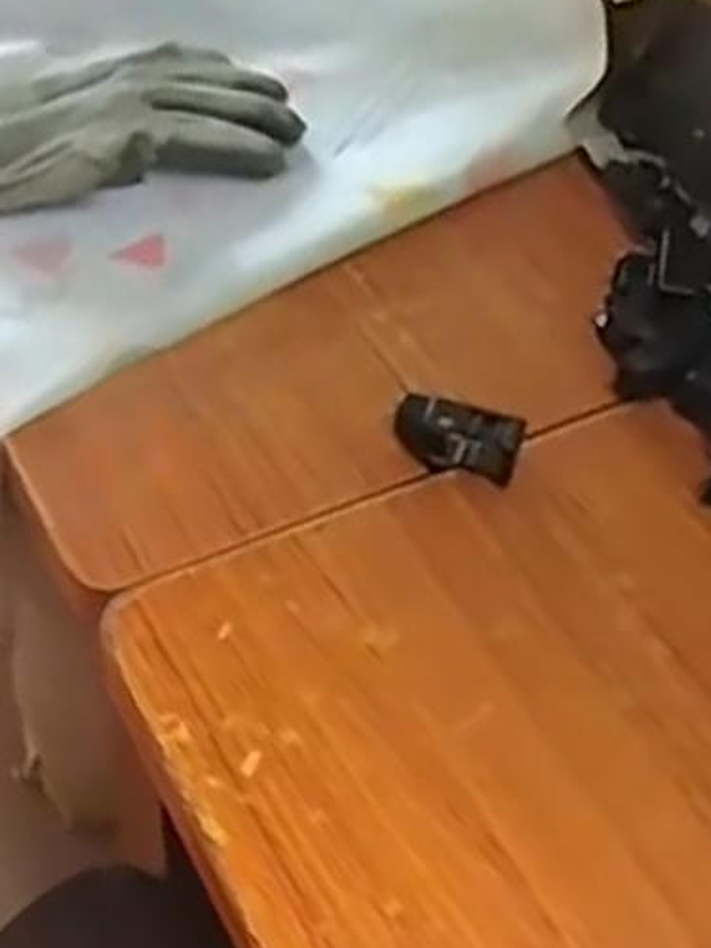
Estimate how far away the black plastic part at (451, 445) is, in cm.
54.5
